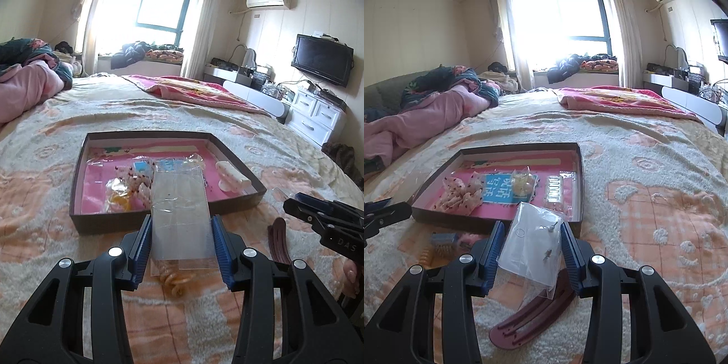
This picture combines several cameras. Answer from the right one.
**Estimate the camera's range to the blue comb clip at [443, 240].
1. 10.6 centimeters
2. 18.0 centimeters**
2

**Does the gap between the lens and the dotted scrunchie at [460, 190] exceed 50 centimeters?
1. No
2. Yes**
1

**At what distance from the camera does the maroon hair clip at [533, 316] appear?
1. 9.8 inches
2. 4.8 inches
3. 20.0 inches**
2

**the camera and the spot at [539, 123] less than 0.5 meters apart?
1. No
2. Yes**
1

